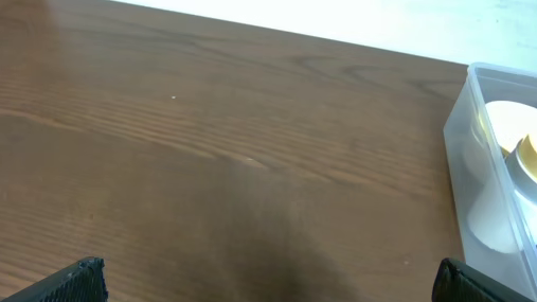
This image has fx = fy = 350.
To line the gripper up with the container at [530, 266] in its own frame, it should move 17.3 centimetres to the right and 9.0 centimetres down.
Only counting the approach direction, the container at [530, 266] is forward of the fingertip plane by 9.7 centimetres.
